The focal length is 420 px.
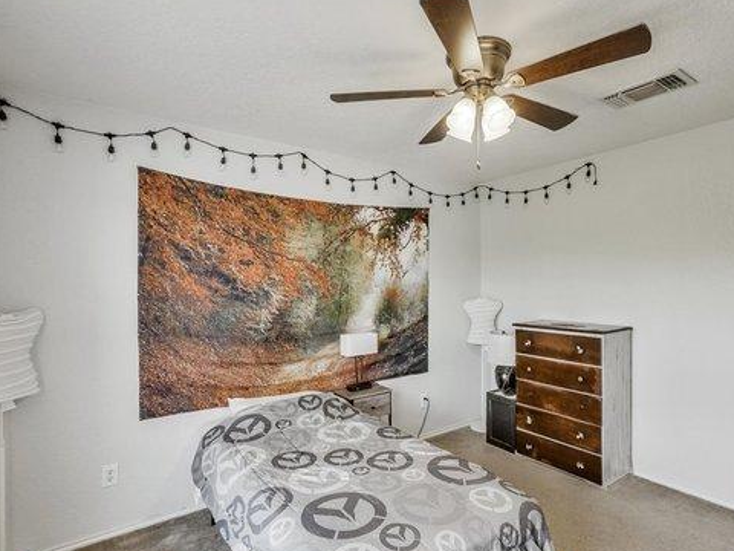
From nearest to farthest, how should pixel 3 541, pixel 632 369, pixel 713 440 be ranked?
1. pixel 3 541
2. pixel 713 440
3. pixel 632 369

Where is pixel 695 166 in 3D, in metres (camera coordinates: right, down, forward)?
(2.27, -0.75, 2.69)

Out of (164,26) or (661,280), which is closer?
(164,26)

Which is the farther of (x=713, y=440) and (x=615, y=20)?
(x=713, y=440)

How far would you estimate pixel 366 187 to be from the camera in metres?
3.64

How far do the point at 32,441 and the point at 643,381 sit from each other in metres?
3.92

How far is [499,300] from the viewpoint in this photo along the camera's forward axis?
4.13 metres

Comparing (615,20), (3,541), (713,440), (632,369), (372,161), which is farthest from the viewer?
(372,161)

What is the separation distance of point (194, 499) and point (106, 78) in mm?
2471

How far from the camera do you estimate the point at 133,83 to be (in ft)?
7.63

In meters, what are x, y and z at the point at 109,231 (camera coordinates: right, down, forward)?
(-1.49, -0.25, 2.62)

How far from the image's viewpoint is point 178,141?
9.36 ft

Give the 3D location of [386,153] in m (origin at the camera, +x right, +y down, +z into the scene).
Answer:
(0.18, -0.99, 3.43)

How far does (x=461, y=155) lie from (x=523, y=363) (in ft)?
5.92

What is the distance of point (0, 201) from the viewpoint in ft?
7.78

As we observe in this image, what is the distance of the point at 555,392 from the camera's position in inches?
123

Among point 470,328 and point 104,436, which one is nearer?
point 104,436

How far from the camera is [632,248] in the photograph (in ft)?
10.0

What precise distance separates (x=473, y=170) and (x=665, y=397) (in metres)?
2.44

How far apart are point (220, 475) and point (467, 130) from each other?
6.63 ft

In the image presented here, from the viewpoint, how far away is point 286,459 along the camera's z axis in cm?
223

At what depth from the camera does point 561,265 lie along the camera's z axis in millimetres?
3559

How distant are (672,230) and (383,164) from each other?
233 cm
